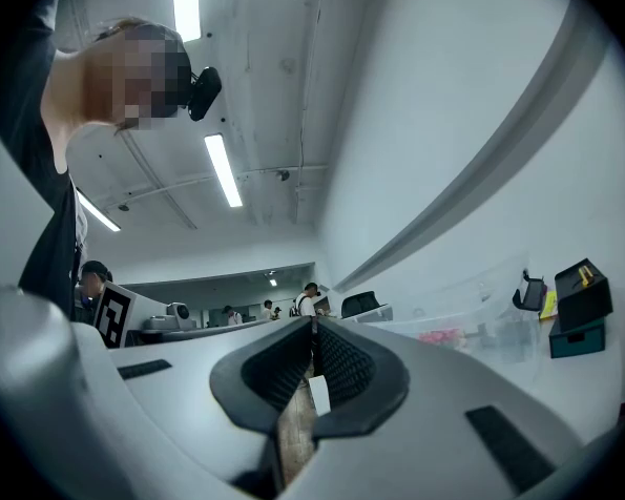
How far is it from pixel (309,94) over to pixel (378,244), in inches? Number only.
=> 71.6
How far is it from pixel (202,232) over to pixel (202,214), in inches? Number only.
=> 18.0
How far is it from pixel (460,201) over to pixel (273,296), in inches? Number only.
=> 187.1
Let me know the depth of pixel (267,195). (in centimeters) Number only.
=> 296.8
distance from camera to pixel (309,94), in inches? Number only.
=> 51.7
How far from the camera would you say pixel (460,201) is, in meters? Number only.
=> 0.711
